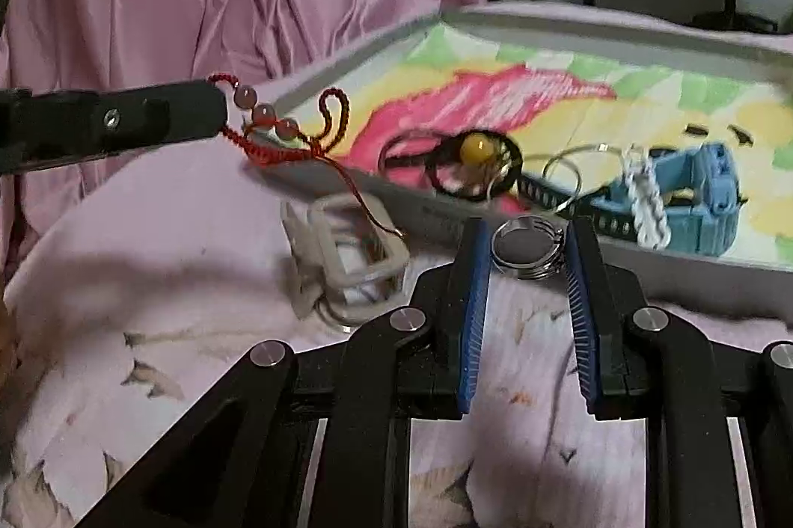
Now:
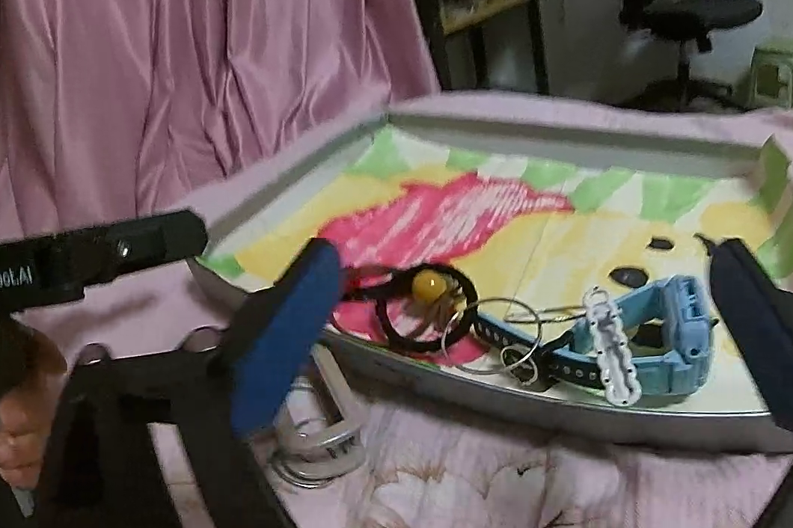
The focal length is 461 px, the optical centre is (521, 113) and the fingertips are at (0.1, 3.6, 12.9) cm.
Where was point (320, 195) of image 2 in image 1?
[374, 83]
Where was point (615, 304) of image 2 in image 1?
[650, 162]
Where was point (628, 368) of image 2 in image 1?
[660, 216]
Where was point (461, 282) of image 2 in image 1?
[507, 145]
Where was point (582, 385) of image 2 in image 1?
[617, 238]
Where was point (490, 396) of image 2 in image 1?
[528, 236]
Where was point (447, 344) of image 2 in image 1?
[492, 195]
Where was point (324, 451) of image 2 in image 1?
[365, 295]
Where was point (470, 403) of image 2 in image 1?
[508, 252]
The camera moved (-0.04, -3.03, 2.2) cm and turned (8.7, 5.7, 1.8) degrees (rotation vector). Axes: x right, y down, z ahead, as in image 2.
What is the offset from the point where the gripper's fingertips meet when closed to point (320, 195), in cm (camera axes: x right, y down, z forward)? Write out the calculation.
Match in image 1: (374, 83)
Lens distortion: too large to triangulate
Depth by eye ≈ 33.8 cm
Right of the camera ≈ -16.0 cm
Down from the camera ≈ 6.6 cm
From the fingertips = (right, down, depth) − fingertips = (-16.0, 6.6, 33.8) − (0.1, 3.6, 12.9) = (-16.1, 3.0, 20.9) cm
Between the fingers? no
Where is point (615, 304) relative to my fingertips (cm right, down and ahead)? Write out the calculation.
Match in image 1: (650, 162)
Lens distortion: too large to triangulate
Depth by eye ≈ 18.0 cm
Right of the camera ≈ 4.0 cm
Down from the camera ≈ 8.1 cm
From the fingertips = (right, down, depth) − fingertips = (4.0, 8.1, 18.0) − (0.1, 3.6, 12.9) = (3.9, 4.5, 5.1) cm
Between the fingers? no
